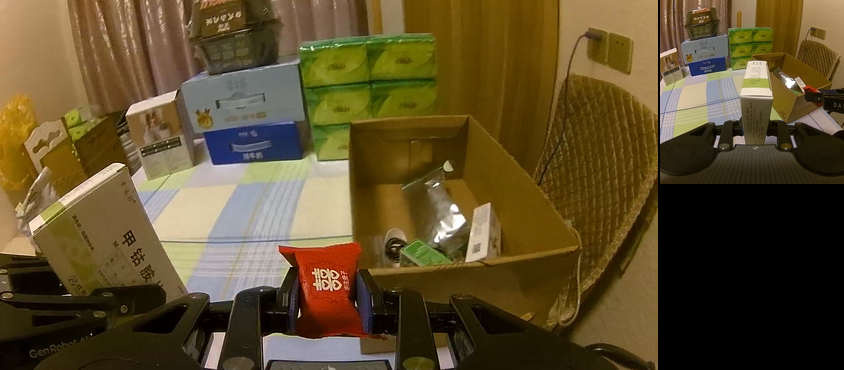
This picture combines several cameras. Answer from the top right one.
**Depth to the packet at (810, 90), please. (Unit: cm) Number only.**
19.0

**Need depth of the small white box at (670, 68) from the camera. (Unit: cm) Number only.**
46.4

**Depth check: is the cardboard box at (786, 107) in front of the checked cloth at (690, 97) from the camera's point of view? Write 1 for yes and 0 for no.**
1

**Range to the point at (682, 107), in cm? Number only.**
38.9

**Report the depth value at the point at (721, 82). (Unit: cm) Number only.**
54.1

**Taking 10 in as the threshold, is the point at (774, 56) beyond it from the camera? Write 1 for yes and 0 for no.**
1

